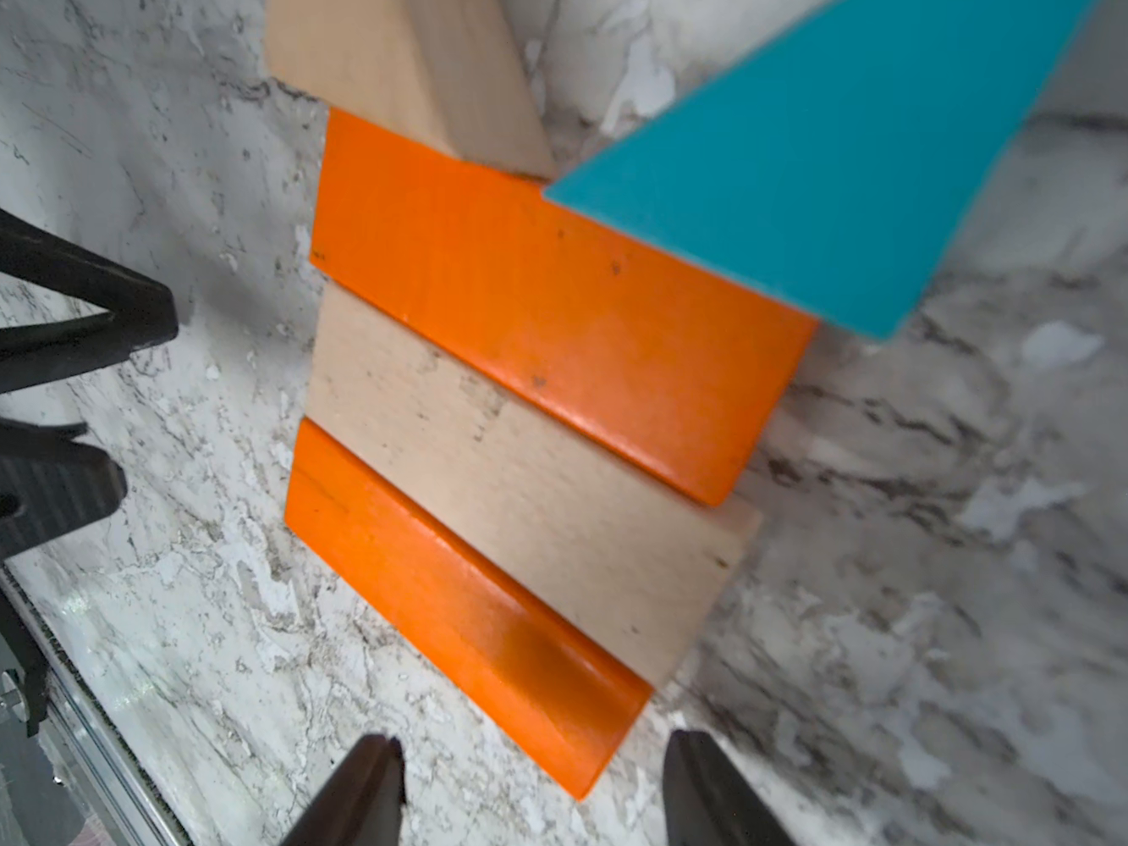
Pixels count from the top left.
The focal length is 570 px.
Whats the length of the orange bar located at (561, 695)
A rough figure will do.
It's about 8 centimeters long.
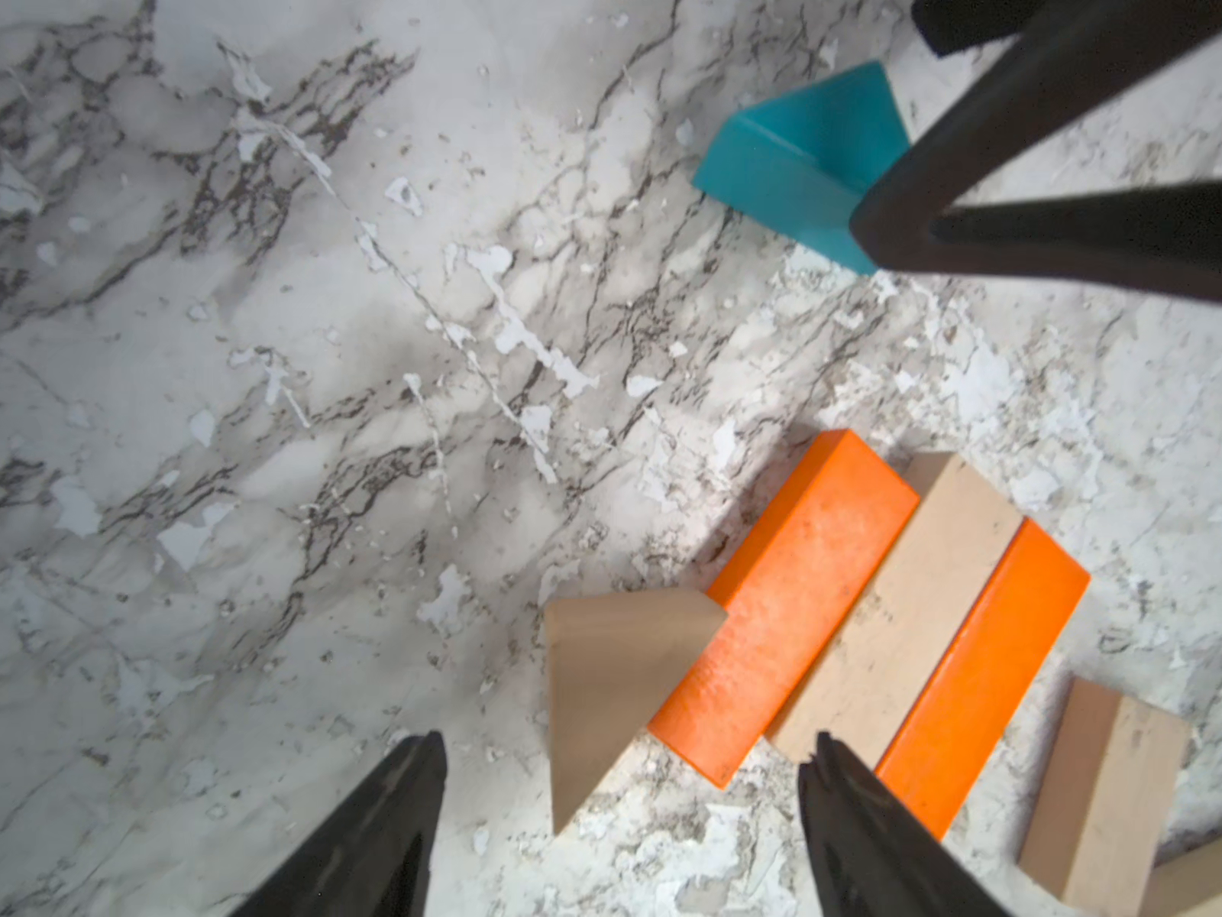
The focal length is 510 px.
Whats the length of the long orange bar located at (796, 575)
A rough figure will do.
It's about 9 centimeters long.
